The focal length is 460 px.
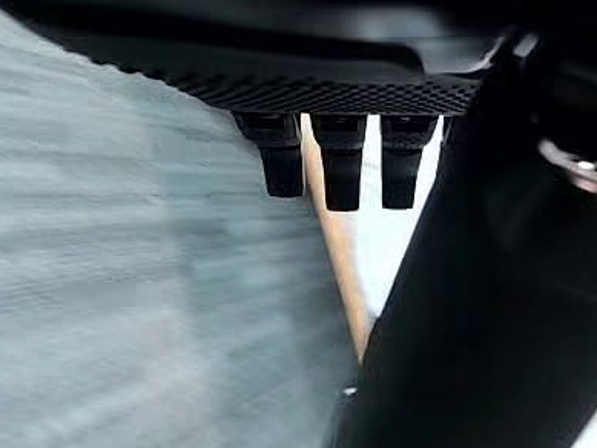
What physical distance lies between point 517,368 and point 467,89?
0.043 metres

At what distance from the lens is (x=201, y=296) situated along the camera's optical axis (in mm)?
864

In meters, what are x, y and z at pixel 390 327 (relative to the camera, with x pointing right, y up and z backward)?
(0.016, -0.018, -0.079)

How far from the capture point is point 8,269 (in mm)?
677

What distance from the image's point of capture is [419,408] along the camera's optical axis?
0.249ft

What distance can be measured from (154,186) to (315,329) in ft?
1.508

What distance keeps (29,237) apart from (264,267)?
15.91 inches

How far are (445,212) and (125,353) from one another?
2.501 ft

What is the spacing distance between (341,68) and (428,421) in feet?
0.190

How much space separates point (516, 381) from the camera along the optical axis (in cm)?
6.4

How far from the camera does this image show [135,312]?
0.775 m

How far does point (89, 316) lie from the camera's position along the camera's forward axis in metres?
0.729

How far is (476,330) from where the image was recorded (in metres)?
0.065

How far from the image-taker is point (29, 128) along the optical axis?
0.737 meters

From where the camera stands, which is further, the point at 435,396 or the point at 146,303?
the point at 146,303

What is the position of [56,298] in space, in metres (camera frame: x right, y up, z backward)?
(-0.322, -0.099, -0.705)

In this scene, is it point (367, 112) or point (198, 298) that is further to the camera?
point (198, 298)

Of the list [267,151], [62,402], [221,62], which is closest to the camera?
[221,62]

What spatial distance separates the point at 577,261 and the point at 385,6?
0.039 metres

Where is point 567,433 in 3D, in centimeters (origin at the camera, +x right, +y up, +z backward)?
(4.1, -3.2, -6.7)

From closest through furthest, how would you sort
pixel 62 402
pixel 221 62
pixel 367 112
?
pixel 221 62 → pixel 367 112 → pixel 62 402

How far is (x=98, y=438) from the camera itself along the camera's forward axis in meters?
0.704

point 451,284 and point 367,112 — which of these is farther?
point 367,112
